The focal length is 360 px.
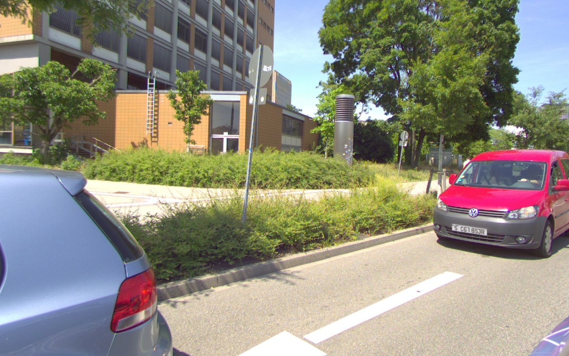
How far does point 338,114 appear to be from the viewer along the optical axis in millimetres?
17629

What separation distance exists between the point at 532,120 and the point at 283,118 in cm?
1608

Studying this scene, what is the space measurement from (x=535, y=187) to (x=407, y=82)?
5.23 metres

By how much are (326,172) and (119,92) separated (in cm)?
1616

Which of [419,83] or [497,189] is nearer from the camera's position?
[497,189]

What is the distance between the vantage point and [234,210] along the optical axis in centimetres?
585

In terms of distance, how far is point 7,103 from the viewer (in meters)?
18.2

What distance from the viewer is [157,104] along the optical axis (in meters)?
23.2

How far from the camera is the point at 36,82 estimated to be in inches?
748

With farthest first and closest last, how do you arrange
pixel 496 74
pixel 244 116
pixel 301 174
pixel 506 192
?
1. pixel 496 74
2. pixel 244 116
3. pixel 301 174
4. pixel 506 192

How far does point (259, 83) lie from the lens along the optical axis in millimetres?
5227

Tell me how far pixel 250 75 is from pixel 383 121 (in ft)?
86.1

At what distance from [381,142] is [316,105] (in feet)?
73.9

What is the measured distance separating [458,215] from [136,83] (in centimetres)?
3156

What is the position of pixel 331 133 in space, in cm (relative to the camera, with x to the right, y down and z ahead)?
(280, -257, 2152)

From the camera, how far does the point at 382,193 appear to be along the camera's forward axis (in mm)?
8439

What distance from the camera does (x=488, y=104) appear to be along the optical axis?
103 feet

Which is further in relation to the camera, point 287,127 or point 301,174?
point 287,127

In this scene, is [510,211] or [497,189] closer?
[510,211]

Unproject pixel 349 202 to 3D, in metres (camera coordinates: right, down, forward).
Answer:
(1.39, 0.50, 7.83)

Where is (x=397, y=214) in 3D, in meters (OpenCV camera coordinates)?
(2.42, 0.75, 7.89)

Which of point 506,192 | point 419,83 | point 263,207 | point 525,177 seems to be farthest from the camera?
point 419,83

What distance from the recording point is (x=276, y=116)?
26.9 m
